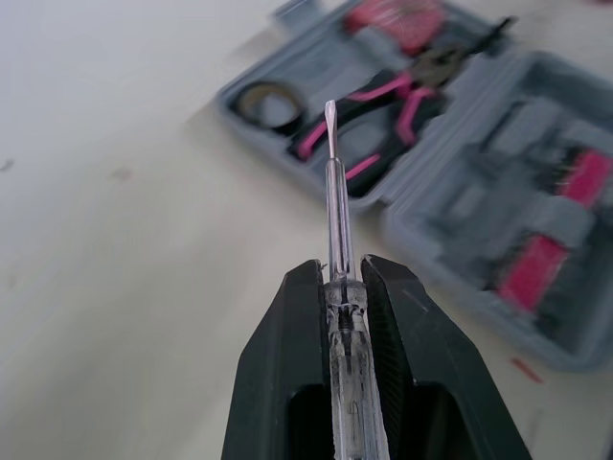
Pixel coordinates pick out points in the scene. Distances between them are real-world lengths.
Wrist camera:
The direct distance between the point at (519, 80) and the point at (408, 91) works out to 0.084 m.
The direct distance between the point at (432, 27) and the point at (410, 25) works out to 0.016 m.
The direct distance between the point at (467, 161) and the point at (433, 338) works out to 0.183 m.
